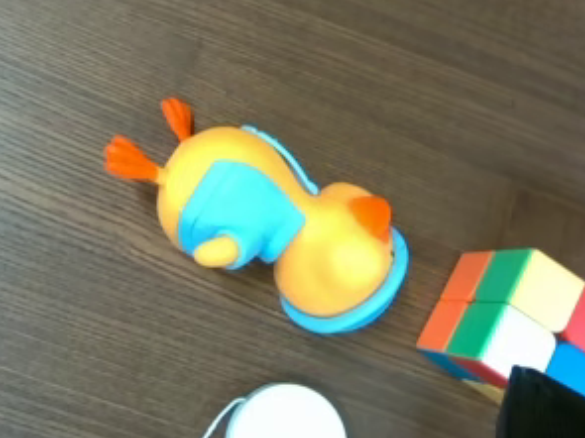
Q: Would point column 476, row 209 be more than 30 inches from the camera in this shot? Answer yes or no.
A: No
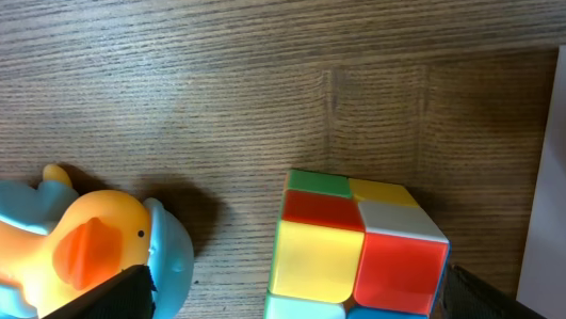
Q: Would point column 170, row 307 be more than 3 inches from the camera in this shot? Answer yes or no.
A: Yes
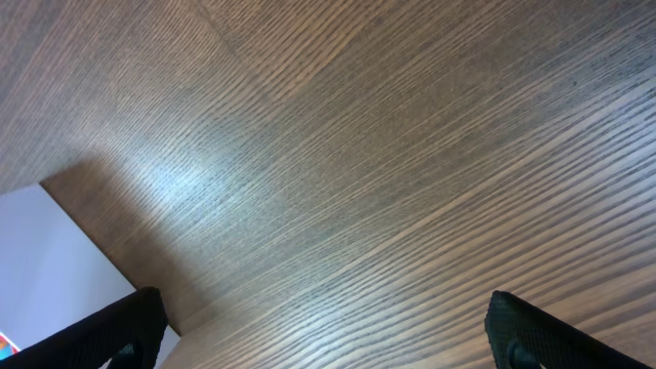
Q: Would point column 596, row 258 be more than 5 inches from the camera in this shot? Answer yes or no.
A: Yes
